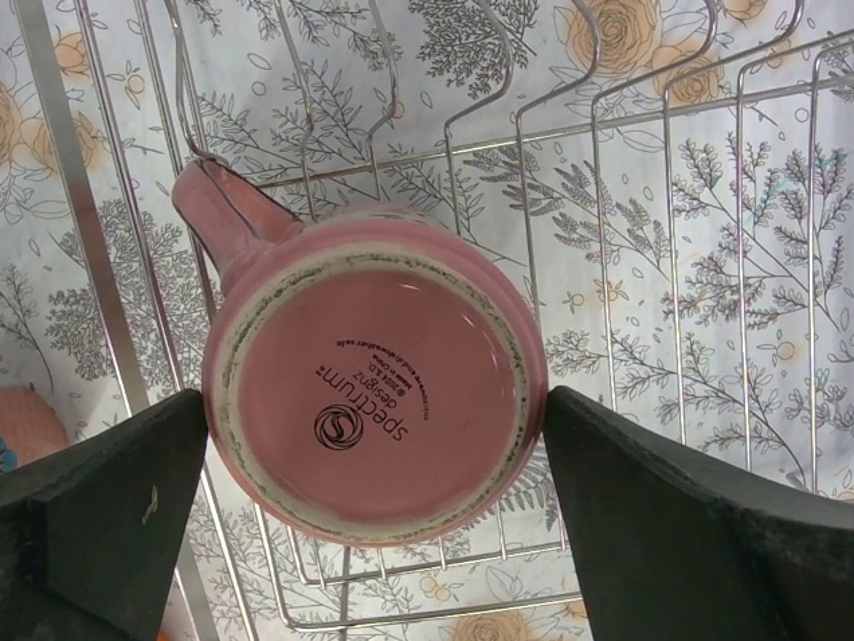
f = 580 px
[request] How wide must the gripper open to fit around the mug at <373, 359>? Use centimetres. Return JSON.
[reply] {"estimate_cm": 7.7}
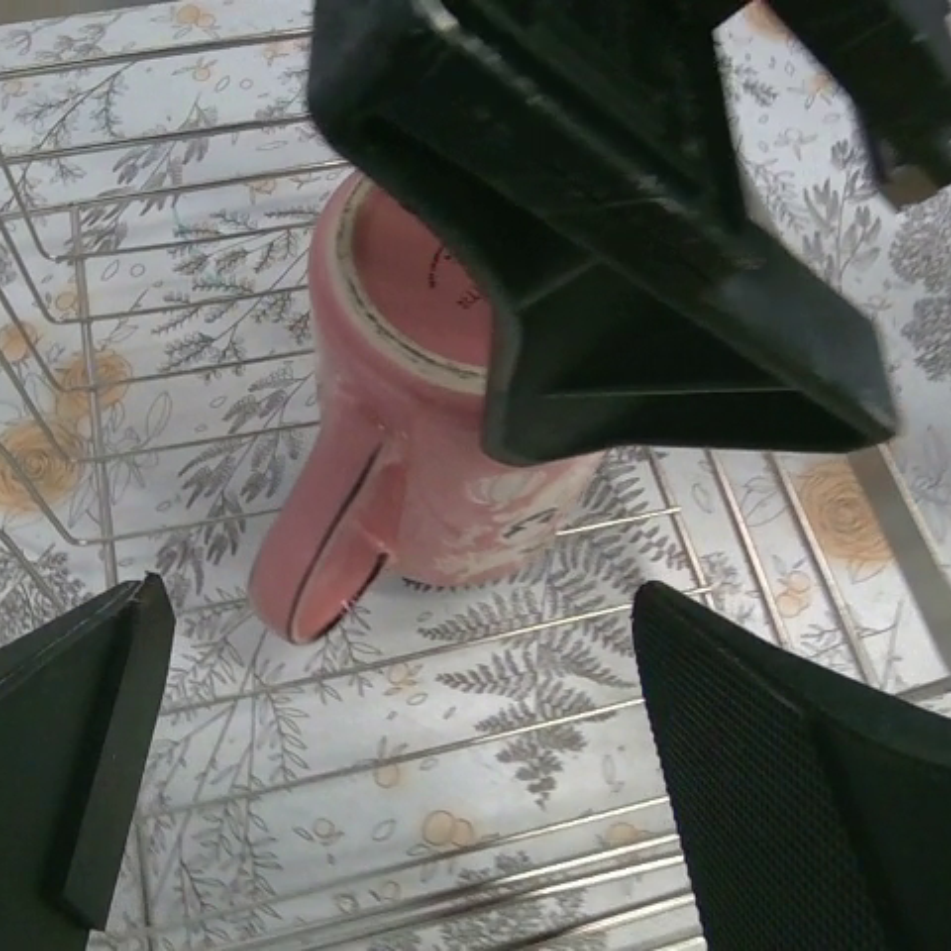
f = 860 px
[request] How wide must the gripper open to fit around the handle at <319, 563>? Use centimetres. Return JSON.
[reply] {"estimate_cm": 3.0}
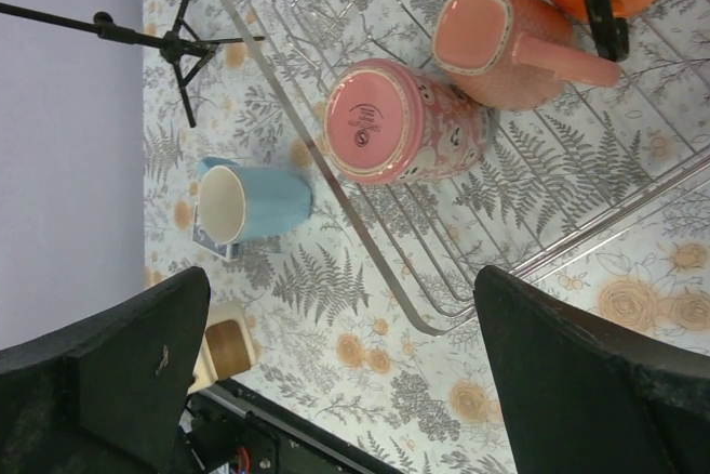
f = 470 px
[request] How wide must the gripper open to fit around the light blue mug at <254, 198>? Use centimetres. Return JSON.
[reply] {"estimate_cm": 7.7}
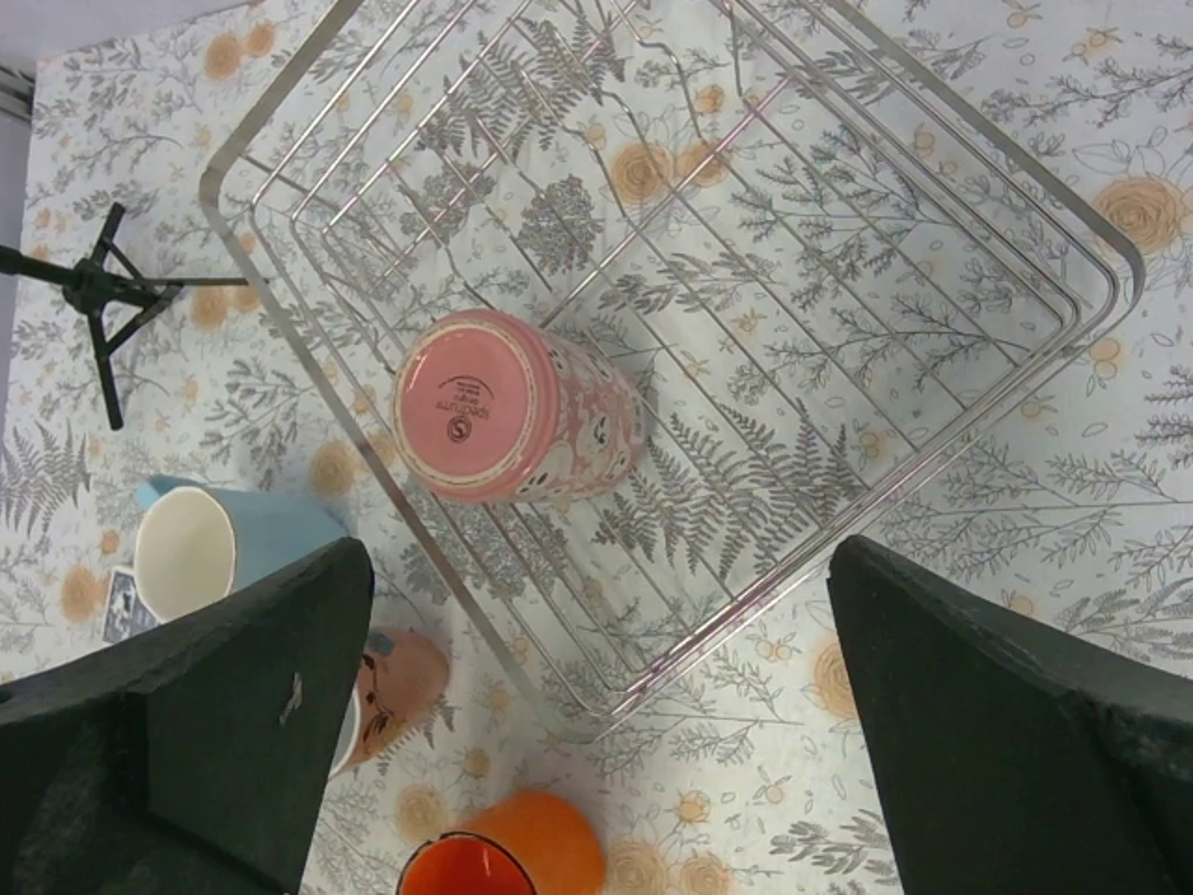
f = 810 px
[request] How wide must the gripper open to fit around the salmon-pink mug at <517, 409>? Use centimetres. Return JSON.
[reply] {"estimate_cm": 7.8}
